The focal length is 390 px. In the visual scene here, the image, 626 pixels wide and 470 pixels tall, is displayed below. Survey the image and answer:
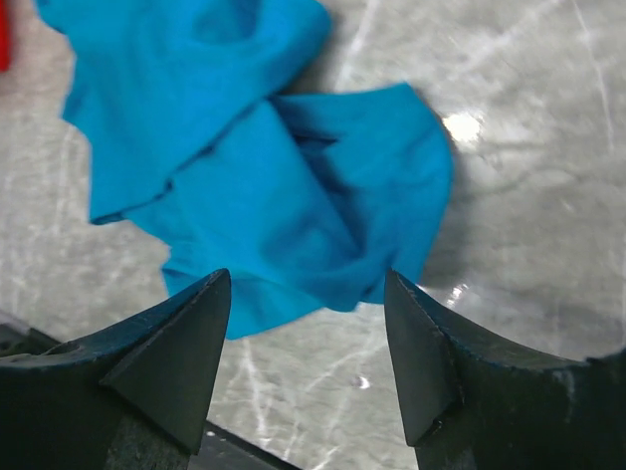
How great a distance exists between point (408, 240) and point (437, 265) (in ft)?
0.074

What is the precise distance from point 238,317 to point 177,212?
0.302ft

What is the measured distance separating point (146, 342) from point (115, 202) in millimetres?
265

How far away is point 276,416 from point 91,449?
21.2cm

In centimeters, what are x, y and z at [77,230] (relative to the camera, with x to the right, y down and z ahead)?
(-23.7, -0.5, 39.2)

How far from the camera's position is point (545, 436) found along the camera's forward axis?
0.047 meters

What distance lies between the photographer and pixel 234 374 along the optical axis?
280 millimetres

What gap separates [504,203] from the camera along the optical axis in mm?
170

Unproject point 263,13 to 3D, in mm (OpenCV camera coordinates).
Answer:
(-27, -121, 212)

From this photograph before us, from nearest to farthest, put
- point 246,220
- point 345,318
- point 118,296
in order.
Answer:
point 246,220
point 345,318
point 118,296

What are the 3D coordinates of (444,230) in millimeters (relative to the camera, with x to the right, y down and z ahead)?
(63, -2, 186)

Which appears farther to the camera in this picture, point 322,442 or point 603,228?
point 322,442

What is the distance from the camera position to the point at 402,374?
11.4 centimetres

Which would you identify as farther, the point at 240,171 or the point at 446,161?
the point at 240,171

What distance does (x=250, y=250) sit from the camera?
192mm

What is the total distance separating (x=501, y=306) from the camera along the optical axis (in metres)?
0.175

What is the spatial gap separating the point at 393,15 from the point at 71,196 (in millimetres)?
355

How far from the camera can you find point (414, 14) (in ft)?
0.607

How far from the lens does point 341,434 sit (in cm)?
23.1

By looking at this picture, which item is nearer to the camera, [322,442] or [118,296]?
[322,442]

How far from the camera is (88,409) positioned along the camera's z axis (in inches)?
2.40

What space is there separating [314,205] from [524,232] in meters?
0.095

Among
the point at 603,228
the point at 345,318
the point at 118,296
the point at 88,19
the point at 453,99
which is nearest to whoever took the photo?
the point at 603,228
